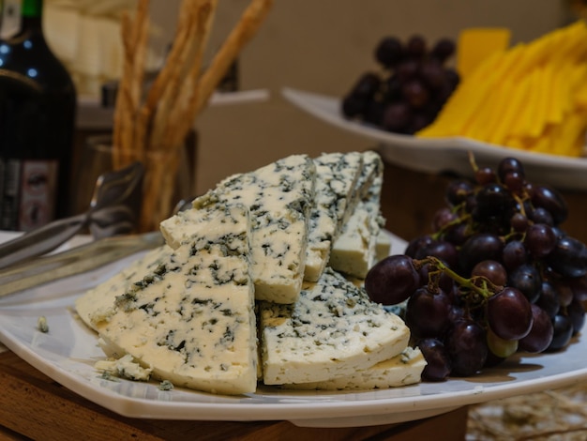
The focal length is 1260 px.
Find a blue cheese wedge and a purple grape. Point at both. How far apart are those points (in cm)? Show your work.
Blue cheese wedge: at (193, 311), depth ≈ 51.3 cm
Purple grape: at (466, 347), depth ≈ 54.9 cm
Difference across the image ≈ 11.7 cm
Depth difference = 54.9 - 51.3 = 3.6 cm
Total distance = √(difference across the image² + depth difference²) = √(11.7² + 3.6²) = 12.2 cm
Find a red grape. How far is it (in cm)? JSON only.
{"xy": [509, 314], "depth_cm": 54.3}
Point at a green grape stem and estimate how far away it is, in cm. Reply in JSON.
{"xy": [462, 281], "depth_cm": 55.9}
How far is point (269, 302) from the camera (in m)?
0.54
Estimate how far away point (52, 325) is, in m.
0.56
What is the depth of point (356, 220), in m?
0.62
